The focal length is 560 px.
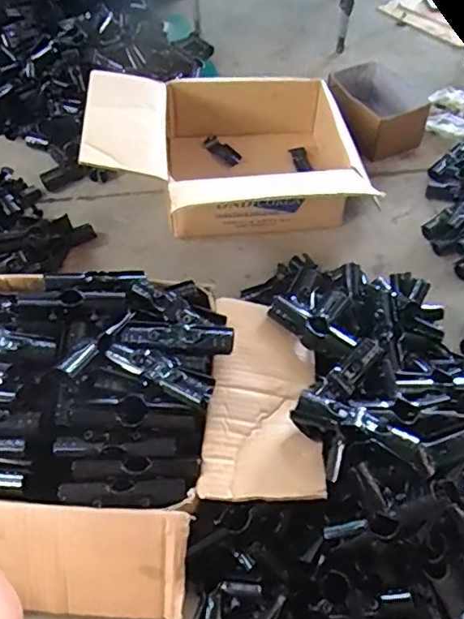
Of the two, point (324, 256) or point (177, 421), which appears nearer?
point (177, 421)

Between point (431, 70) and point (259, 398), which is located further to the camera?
point (431, 70)

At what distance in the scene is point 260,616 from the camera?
59.3 centimetres

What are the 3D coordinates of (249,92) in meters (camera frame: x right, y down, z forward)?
(0.035, -0.429, 1.077)

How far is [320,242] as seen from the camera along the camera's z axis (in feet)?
3.270

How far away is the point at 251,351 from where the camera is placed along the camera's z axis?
2.303ft

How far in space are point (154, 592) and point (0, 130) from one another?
957 millimetres

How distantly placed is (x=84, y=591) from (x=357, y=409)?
1.158 feet

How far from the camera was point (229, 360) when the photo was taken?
68.0 centimetres

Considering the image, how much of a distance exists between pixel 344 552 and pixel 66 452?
1.029 feet

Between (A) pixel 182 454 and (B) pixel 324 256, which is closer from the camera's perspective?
(A) pixel 182 454

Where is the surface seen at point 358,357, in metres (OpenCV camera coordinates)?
(0.150, 0.056, 0.659)

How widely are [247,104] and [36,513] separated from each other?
0.823 meters

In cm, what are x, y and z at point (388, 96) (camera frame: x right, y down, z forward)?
(36.0, -49.0, 125.0)

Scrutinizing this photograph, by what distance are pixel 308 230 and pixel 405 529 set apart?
0.565 meters

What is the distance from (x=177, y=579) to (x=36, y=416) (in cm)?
23.0

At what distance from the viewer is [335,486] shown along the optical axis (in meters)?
0.607

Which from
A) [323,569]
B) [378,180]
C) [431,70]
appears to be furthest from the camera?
[431,70]

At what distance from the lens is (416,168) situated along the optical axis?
113.7 centimetres

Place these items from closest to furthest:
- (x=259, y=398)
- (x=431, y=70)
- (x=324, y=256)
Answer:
1. (x=259, y=398)
2. (x=324, y=256)
3. (x=431, y=70)

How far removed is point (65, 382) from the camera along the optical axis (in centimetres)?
63.4

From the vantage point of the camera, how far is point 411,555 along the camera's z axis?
628 mm

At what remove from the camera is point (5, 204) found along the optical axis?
0.965 metres
